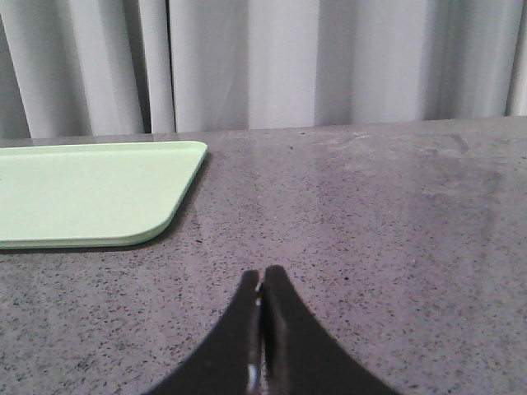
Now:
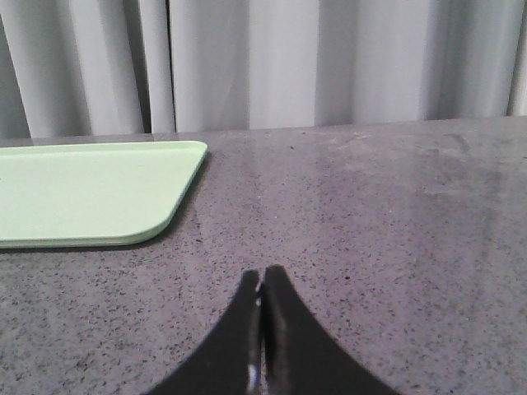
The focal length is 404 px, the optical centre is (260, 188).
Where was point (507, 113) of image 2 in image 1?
[506, 114]
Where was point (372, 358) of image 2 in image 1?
[371, 358]
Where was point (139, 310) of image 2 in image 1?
[140, 311]
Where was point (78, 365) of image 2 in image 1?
[79, 366]
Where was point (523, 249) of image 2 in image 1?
[521, 250]
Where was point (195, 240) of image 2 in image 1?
[195, 241]
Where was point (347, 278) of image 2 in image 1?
[346, 279]
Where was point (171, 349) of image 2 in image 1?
[171, 349]
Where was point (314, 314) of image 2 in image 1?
[314, 315]
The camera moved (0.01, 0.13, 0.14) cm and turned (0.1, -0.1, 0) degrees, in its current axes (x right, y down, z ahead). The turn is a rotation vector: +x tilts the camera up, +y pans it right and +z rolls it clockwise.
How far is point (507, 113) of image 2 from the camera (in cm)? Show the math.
Match in image 1: (506, 114)
Lens distortion: small
With the camera's turn undone = (506, 114) rotated by (-0.1, 0.1, 0) degrees = (507, 115)
Parallax in y = 115 - 113 = 2 px, too small to triangulate
Depth by eye: about 66.0 cm
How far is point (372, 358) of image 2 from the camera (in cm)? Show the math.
Match in image 1: (371, 358)
Lens distortion: small
With the camera's turn undone = (371, 358) rotated by (-0.1, 0.1, 0) degrees = (372, 359)
Parallax in y = 359 - 358 = 1 px, too small to triangulate
Depth by eye: about 21.2 cm
